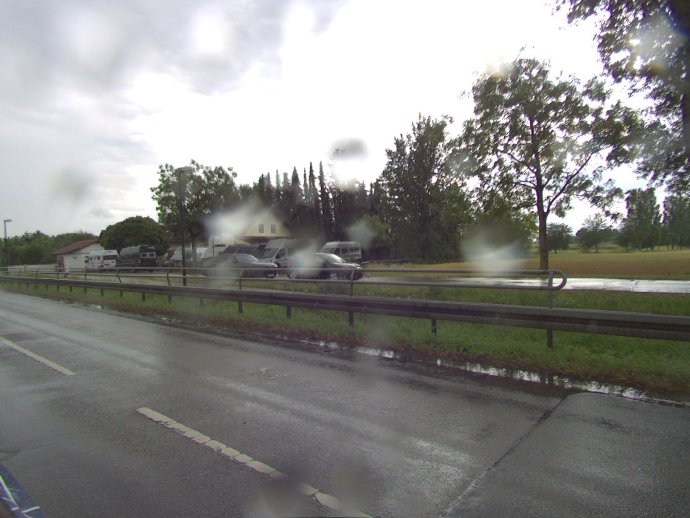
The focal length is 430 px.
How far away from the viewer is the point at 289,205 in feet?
232

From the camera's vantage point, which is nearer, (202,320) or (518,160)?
(202,320)

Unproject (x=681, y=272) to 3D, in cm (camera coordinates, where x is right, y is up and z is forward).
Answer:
(1633, -65, 2122)

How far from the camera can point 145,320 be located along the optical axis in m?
11.5

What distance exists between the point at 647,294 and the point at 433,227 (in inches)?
1017

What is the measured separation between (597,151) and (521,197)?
15.9ft

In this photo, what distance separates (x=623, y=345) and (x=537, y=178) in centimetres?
1711

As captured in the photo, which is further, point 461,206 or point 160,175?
point 160,175

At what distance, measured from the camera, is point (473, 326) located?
334 inches

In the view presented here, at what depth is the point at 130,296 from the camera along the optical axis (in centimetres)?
1781

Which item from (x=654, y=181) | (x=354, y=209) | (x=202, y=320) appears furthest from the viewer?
(x=354, y=209)

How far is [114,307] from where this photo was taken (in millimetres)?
14851

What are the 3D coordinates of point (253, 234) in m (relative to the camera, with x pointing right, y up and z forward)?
(-12.18, 3.17, 56.99)

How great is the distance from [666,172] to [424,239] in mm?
18203

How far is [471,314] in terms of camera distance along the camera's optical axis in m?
7.17

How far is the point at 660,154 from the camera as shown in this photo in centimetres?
1962

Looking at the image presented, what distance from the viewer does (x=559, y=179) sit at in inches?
930

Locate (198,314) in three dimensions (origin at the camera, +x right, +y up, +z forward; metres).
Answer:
(-4.12, -1.49, 12.00)

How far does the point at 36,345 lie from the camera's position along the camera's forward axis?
25.8ft

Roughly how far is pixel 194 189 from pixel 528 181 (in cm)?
2723

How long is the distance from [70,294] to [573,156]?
931 inches

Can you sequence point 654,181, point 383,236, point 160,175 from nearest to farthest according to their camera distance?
1. point 654,181
2. point 160,175
3. point 383,236

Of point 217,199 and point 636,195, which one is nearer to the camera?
point 636,195
